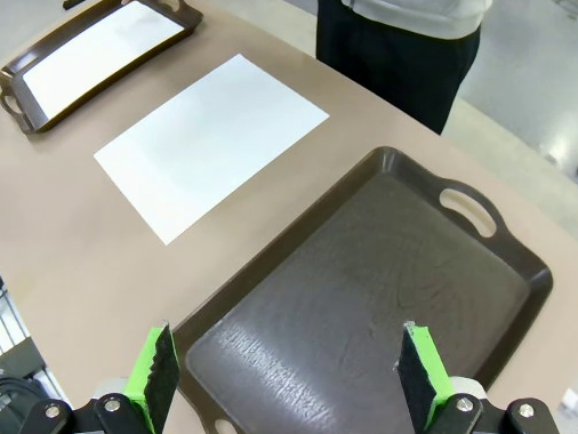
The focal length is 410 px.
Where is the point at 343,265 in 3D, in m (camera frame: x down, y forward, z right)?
(0.056, 0.473, 0.063)

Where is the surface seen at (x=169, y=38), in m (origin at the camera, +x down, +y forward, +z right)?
(-0.316, 0.666, -0.211)

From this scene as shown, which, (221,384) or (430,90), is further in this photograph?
(430,90)

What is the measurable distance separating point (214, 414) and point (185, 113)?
430mm

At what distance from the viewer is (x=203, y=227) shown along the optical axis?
1.684 feet

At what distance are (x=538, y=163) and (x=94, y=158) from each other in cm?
177.0

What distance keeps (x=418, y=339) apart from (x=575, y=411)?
1547 millimetres

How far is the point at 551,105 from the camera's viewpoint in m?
1.796

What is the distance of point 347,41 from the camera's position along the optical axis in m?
0.771

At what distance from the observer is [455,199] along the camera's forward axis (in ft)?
1.651

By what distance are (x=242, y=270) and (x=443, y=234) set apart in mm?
247

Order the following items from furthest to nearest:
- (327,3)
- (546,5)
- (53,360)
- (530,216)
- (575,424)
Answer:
(546,5)
(575,424)
(327,3)
(530,216)
(53,360)

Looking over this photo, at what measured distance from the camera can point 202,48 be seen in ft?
2.245

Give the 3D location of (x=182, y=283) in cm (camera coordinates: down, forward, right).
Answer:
(8.0, 47.9, -12.7)

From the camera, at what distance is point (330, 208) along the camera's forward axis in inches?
19.65

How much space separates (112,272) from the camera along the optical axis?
48.9 centimetres

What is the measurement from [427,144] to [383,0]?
0.268m

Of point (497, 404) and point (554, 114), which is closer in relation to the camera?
point (497, 404)

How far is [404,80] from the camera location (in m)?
0.761

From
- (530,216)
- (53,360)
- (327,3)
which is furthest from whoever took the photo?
(327,3)

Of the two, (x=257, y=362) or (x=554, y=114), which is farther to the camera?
(x=554, y=114)

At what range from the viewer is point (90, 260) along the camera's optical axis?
49.8 cm

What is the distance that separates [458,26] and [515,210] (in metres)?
0.341
